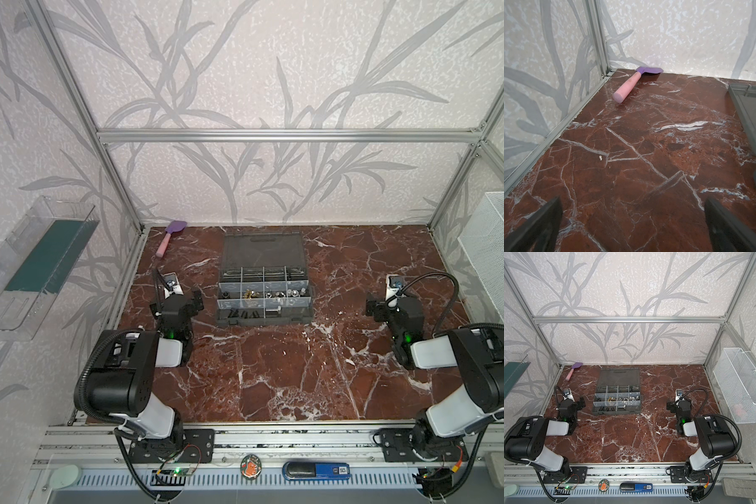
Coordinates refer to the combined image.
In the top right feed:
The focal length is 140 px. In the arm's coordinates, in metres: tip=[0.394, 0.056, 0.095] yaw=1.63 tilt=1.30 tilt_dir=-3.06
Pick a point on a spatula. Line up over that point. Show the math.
Spatula: at (628, 87)
Where the gripper would land: (639, 239)
Error right in the image ≈ -0.016 m
Error up in the image ≈ 0.257 m
Image right, in the arm's axes = (cos(yaw), sin(yaw)) = (cos(1.63), sin(1.63)) = (-0.059, 0.998)
Image up, in the arm's axes = (-sin(yaw), cos(yaw)) = (-0.998, -0.059)
Move = error right × image right + error up × image up = -0.016 × (-0.059, 0.998) + 0.257 × (-0.998, -0.059) = (-0.256, -0.031) m
Goal = tip + move = (0.394, 0.056) + (-0.256, -0.031) = (0.138, 0.025) m
Length of the move = √((-0.256)² + (-0.031)²) = 0.258 m
Already lined up (within 0.02 m)? 0.258 ≥ 0.02, so no
